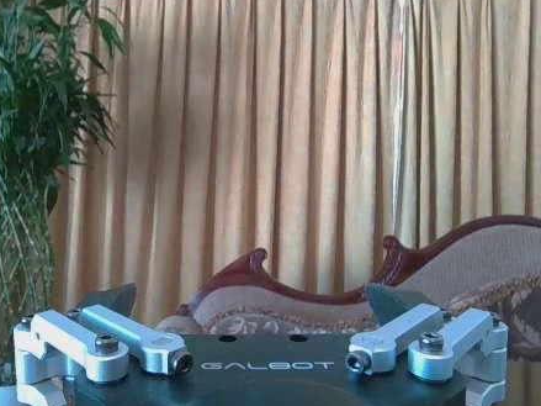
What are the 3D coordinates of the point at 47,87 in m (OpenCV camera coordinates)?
(-0.915, -0.475, 1.895)

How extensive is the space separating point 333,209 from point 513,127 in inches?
42.22

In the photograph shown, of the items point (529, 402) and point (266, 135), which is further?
point (266, 135)

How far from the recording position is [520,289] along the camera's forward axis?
6.153 ft

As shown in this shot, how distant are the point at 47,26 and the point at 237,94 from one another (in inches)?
41.09

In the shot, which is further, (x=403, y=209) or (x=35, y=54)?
(x=403, y=209)

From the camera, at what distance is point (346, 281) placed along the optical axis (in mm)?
2661

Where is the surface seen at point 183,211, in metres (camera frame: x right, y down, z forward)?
(-0.493, 0.047, 2.693)

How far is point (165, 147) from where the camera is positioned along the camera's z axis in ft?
8.800

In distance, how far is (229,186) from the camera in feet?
8.810

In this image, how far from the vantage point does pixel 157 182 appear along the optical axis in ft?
8.803

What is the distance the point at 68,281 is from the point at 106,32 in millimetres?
1365

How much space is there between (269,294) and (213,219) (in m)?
0.745

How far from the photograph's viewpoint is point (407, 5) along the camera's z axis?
106.67 inches

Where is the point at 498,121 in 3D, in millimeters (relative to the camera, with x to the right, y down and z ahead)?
(1235, -447, 2736)

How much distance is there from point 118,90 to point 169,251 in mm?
951

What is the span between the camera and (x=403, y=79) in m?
2.692

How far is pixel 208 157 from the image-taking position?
269.0 cm

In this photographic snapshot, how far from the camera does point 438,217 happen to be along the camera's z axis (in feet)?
8.931

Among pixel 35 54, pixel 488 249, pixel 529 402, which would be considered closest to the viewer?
pixel 529 402

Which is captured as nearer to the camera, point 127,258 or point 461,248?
point 461,248

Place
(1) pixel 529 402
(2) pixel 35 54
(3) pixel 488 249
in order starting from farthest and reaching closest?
(3) pixel 488 249 > (2) pixel 35 54 > (1) pixel 529 402

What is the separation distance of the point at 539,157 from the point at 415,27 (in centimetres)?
96.3
